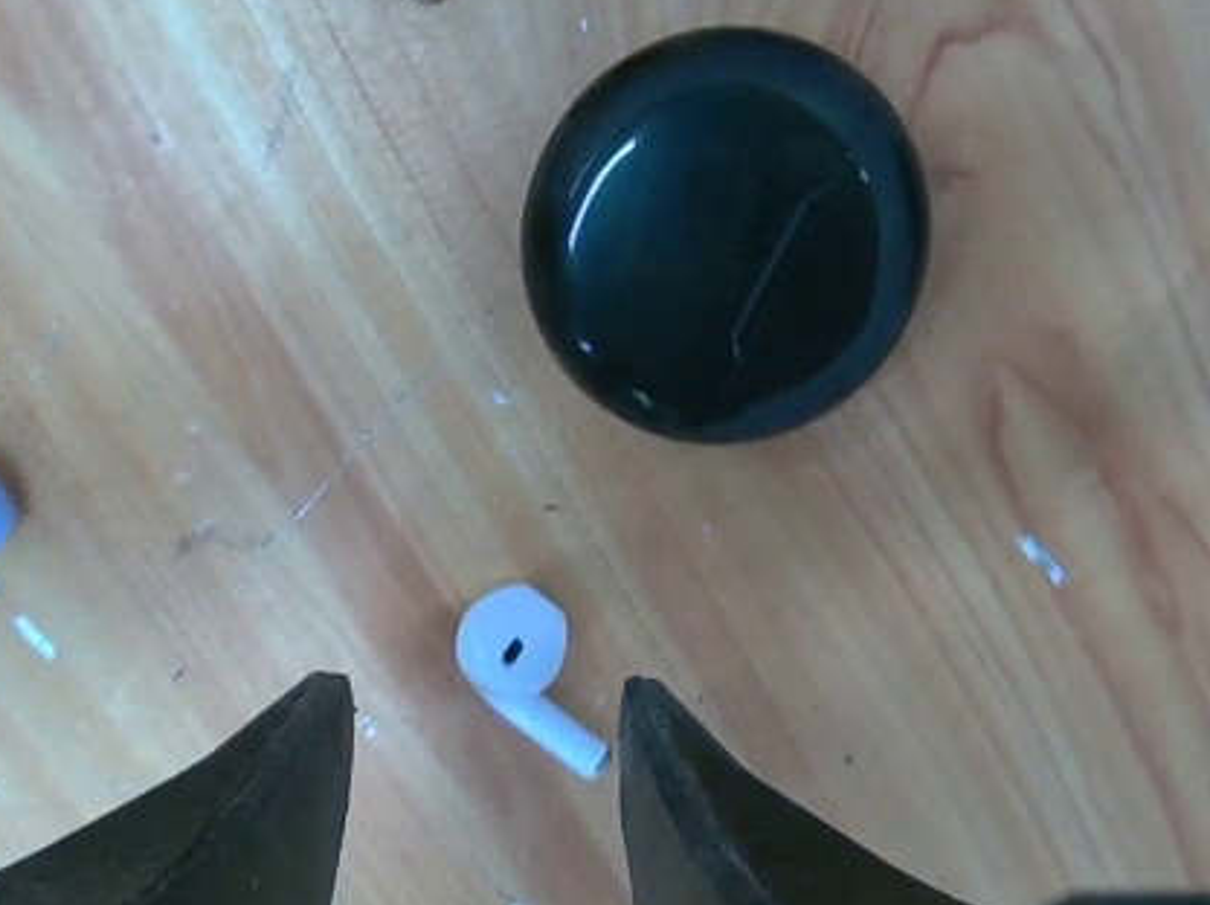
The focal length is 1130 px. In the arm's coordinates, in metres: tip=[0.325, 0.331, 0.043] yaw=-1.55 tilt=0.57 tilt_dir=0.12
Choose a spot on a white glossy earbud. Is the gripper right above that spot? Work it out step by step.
White glossy earbud: pixel (512, 636)
Where the gripper would land: (495, 656)
Offset right in the image ≈ 0.002 m
Offset up in the image ≈ 0.003 m
Image right, in the arm's axes = (cos(yaw), sin(yaw)) = (cos(-1.55), sin(-1.55)) = (0.021, -1.000)
Image up, in the arm's axes = (-sin(yaw), cos(yaw)) = (1.000, 0.021)
Move = offset right × image right + offset up × image up = 0.002 × (0.021, -1.000) + 0.003 × (1.000, 0.021) = (0.003, -0.002) m
New position = tip + move = (0.325, 0.331) + (0.003, -0.002) = (0.328, 0.329) m
Length of the move = √(0.003² + (-0.002)²) = 0.004 m
Lined up (within 0.02 m)? 0.004 < 0.02, so yes
